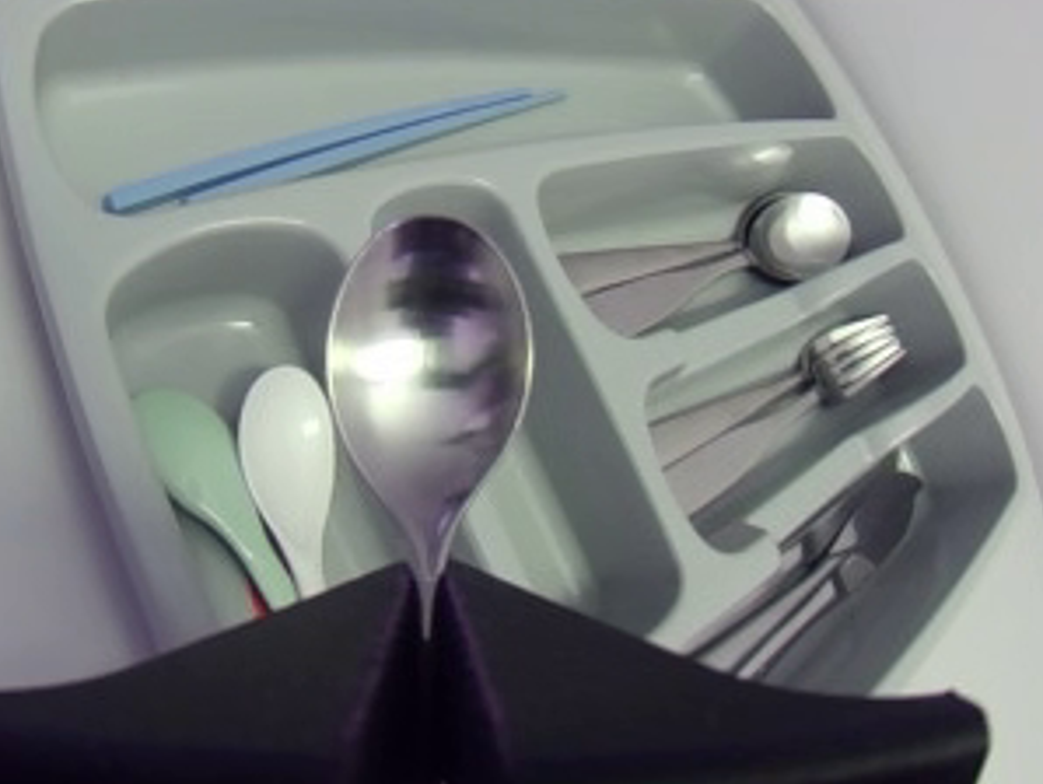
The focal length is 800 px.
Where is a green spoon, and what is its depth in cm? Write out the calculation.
Position in the image: (190, 463)
Edge pixels: (166, 390), (250, 586)
Apparent size = √((250 − 166)² + (586 − 390)²) = 213 px
Physical size ≈ 5.0 cm
Distance = focal length × physical size / apparent size = 800 × 5.0 / 213 = 18.8 cm
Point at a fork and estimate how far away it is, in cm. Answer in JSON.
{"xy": [848, 351], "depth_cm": 32.3}
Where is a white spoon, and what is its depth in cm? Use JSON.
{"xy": [285, 446], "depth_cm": 18.9}
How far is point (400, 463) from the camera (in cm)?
10.3
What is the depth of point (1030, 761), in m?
0.331
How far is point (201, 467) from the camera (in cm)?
17.9
